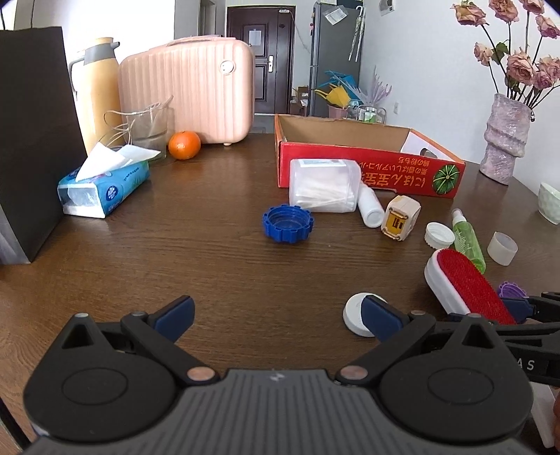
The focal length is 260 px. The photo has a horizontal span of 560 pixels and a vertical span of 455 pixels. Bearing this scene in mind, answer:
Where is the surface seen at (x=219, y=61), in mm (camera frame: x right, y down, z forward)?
(-114, -332, 419)

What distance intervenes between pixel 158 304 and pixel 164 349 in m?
0.154

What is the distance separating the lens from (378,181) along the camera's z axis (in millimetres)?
375

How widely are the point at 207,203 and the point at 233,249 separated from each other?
0.343 ft

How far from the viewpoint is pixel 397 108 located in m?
1.642

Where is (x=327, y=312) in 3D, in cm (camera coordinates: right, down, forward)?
(4.1, 6.5, 20.7)

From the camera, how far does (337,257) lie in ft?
0.862

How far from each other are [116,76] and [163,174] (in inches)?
12.79

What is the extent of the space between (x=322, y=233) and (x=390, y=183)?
168mm

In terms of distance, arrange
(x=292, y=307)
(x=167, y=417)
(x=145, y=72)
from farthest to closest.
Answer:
(x=145, y=72), (x=292, y=307), (x=167, y=417)

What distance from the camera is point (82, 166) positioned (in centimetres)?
26.8

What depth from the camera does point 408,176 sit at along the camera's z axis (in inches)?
14.50

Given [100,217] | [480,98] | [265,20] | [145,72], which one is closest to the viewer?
[100,217]

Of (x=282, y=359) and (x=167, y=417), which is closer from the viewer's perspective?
(x=167, y=417)

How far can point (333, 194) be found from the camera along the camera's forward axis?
0.310m

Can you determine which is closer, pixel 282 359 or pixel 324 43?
pixel 282 359

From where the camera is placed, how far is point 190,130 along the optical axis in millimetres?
505

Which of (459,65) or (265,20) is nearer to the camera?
(459,65)

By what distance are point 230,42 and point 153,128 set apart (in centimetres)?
22.7

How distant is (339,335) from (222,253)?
139 mm

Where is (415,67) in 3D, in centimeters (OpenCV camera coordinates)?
(89.2, -107.9, 127.3)

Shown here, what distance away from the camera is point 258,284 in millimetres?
229

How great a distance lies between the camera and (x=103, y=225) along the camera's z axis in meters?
0.293
